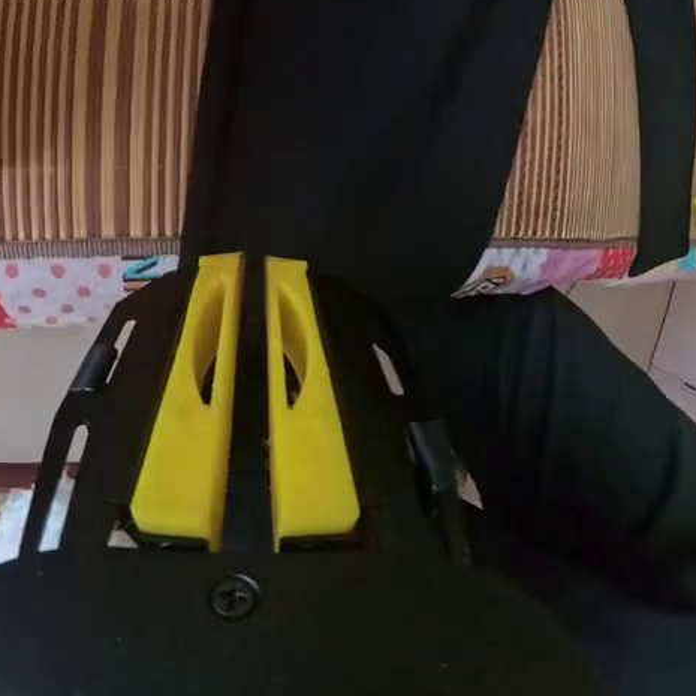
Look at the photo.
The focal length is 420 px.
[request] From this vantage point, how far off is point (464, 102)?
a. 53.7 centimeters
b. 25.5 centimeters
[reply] b
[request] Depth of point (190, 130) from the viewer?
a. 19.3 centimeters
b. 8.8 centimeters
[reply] a
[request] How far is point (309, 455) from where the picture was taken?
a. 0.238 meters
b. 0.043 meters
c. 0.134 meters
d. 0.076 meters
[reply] d
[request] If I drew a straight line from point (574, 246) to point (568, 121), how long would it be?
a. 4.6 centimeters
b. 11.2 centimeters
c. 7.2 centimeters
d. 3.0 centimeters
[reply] b
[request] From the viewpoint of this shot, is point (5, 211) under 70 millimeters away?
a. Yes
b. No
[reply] b
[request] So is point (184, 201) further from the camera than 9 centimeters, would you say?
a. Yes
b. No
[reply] a
